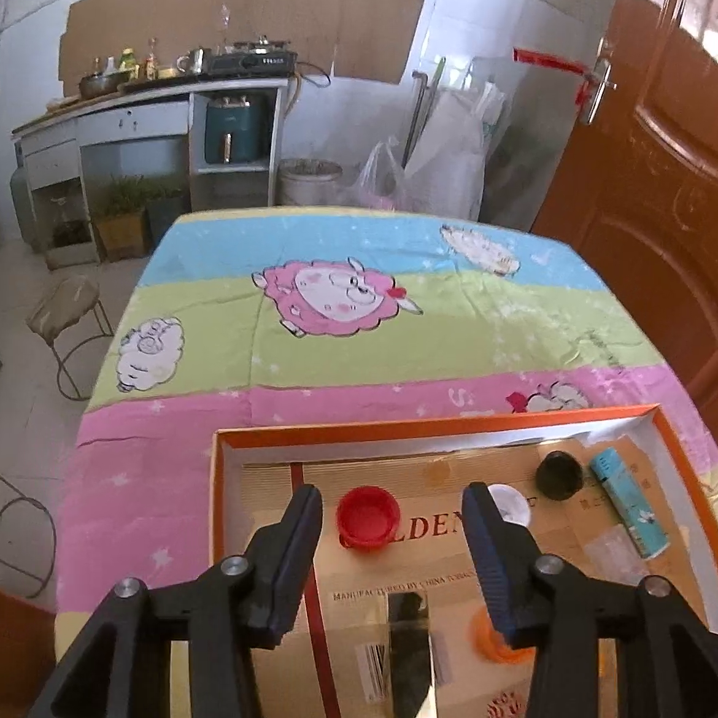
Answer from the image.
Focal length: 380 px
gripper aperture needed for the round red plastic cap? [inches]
1.2
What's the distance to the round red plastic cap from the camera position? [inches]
6.9
